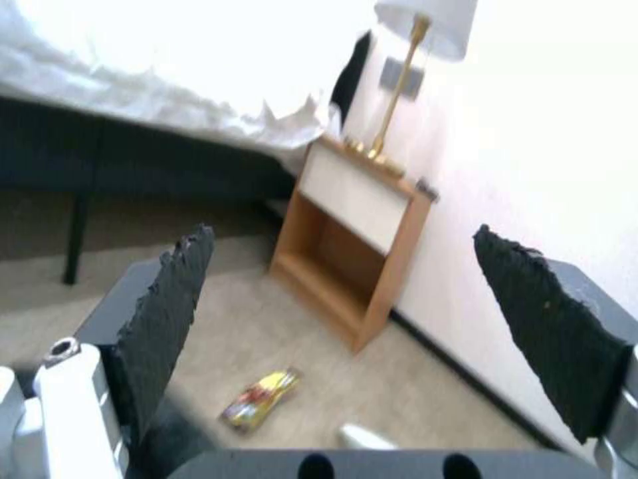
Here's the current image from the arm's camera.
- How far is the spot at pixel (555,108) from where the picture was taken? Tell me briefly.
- Roughly 109.6cm.
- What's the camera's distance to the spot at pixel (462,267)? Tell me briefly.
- Around 122.6cm.
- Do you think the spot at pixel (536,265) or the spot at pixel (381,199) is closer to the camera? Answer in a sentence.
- The spot at pixel (536,265) is nearer.
